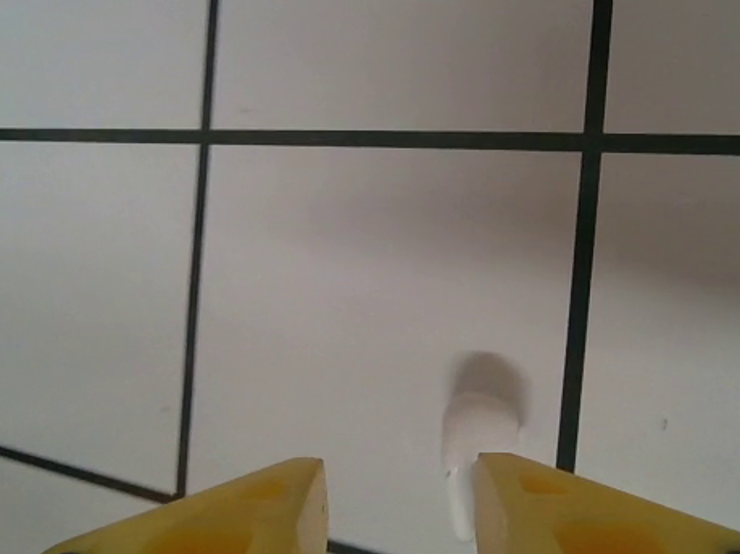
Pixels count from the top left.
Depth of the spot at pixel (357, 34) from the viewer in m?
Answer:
0.152
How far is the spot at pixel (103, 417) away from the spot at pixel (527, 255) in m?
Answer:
0.130
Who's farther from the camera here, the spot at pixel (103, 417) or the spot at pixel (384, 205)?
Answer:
spot at pixel (103, 417)
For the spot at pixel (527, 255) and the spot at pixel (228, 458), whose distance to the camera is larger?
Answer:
spot at pixel (228, 458)
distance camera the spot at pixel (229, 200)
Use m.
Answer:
0.168
